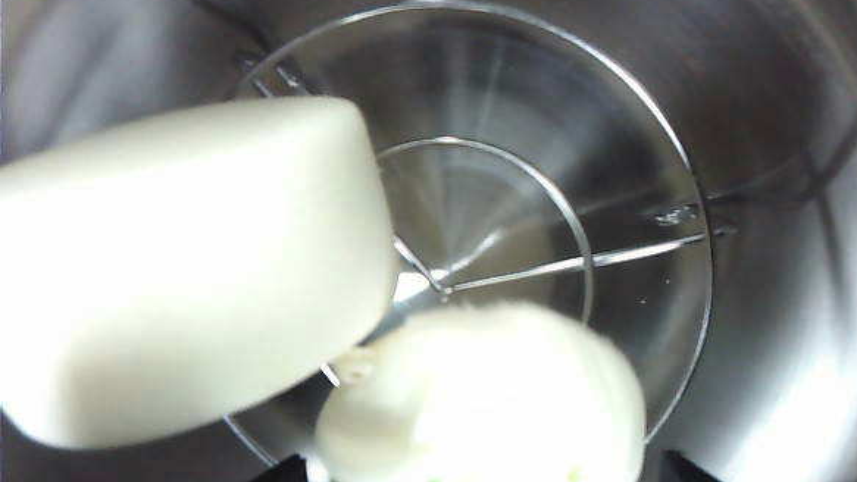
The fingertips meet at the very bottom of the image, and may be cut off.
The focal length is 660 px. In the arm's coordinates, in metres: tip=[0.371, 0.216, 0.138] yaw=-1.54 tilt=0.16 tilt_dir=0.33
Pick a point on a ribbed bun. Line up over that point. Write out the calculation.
Ribbed bun: pixel (485, 435)
Going straight down, the gripper lands at: (487, 476)
Gap right in the picture ≈ 0.000 m
Gap up in the picture ≈ 0.011 m
Picture right, in the arm's axes = (cos(yaw), sin(yaw)) = (cos(-1.54), sin(-1.54)) = (0.031, -1.000)
Picture up, in the arm's axes = (-sin(yaw), cos(yaw)) = (1.000, 0.031)
Move = gap right × picture right + gap up × picture up = 0.000 × (0.031, -1.000) + 0.011 × (1.000, 0.031) = (0.011, 0.000) m
Goal = tip + move = (0.371, 0.216) + (0.011, 0.000) = (0.382, 0.216) m
Length of the move = √(0.011² + 0.000²) = 0.011 m
Lined up before moving (within 0.02 m)? 0.011 < 0.02, so yes
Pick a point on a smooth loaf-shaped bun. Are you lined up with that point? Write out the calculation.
Smooth loaf-shaped bun: pixel (178, 290)
Going straight down, the gripper lands at: (487, 476)
Gap right in the picture ≈ -0.040 m
Gap up in the picture ≈ 0.039 m
Picture right, in the arm's axes = (cos(yaw), sin(yaw)) = (cos(-1.54), sin(-1.54)) = (0.031, -1.000)
Picture up, in the arm's axes = (-sin(yaw), cos(yaw)) = (1.000, 0.031)
Move = gap right × picture right + gap up × picture up = -0.040 × (0.031, -1.000) + 0.039 × (1.000, 0.031) = (0.038, 0.041) m
Goal = tip + move = (0.371, 0.216) + (0.038, 0.041) = (0.409, 0.257) m
Length of the move = √(0.038² + 0.041²) = 0.056 m
Lined up (within 0.02 m)? 0.056 ≥ 0.02, so no
